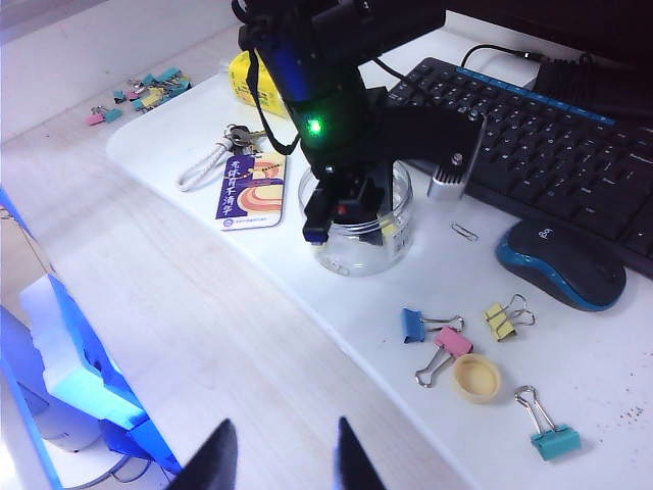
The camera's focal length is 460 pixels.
left or right of the jaws: the mouse
=> right
Tell me the along-axis distance from the gripper's tips to the mouse. Report lengths in centimetres. No need to be exact. Don't use digits.
=> twenty-four centimetres
